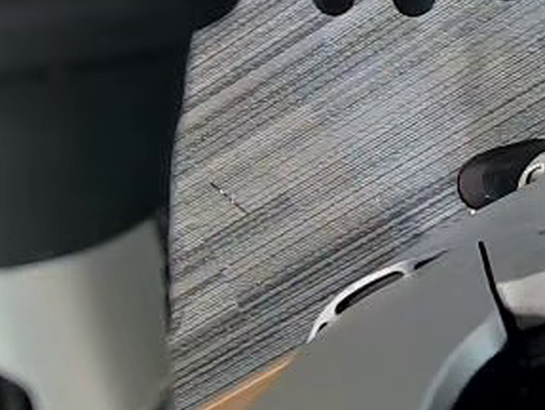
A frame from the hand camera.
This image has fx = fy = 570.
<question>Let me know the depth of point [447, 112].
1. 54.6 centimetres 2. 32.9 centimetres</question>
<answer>1</answer>
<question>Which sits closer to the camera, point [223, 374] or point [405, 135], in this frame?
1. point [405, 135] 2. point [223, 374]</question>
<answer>1</answer>
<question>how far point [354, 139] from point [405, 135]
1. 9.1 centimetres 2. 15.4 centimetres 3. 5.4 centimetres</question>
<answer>3</answer>
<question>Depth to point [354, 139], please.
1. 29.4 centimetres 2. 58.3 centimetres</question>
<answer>2</answer>
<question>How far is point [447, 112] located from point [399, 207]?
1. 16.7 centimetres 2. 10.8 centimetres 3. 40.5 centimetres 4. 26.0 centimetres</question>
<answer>2</answer>
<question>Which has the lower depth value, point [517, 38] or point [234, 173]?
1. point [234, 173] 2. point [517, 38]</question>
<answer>2</answer>
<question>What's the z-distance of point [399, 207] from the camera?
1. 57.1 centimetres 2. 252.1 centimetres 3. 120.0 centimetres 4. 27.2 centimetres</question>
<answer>1</answer>
